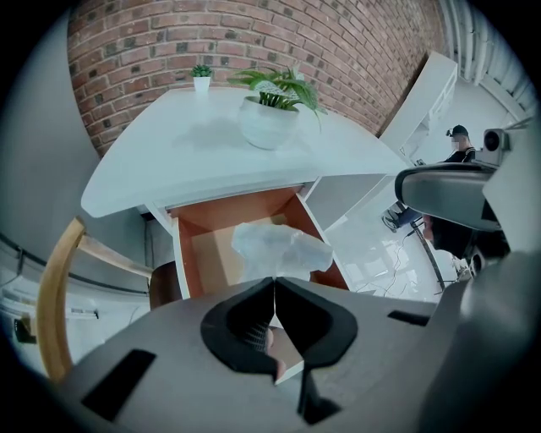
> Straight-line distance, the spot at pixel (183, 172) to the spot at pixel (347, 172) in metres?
approx. 0.198m
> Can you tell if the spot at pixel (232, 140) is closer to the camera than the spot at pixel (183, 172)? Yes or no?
no
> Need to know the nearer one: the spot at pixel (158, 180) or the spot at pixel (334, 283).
the spot at pixel (158, 180)
